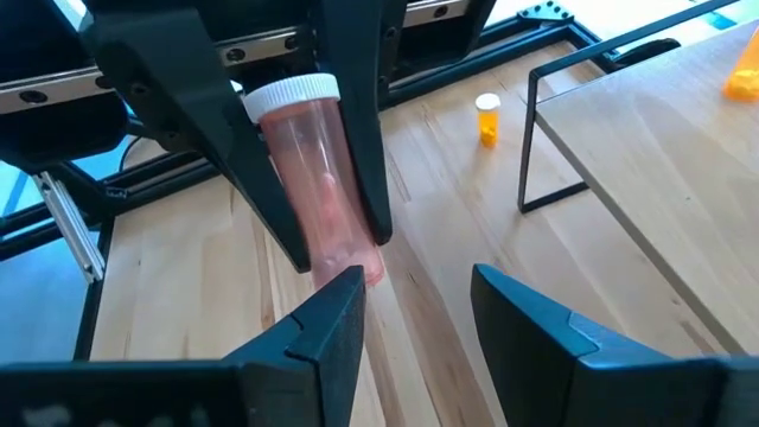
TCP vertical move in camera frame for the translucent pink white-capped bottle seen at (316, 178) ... up
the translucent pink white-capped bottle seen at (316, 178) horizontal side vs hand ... left
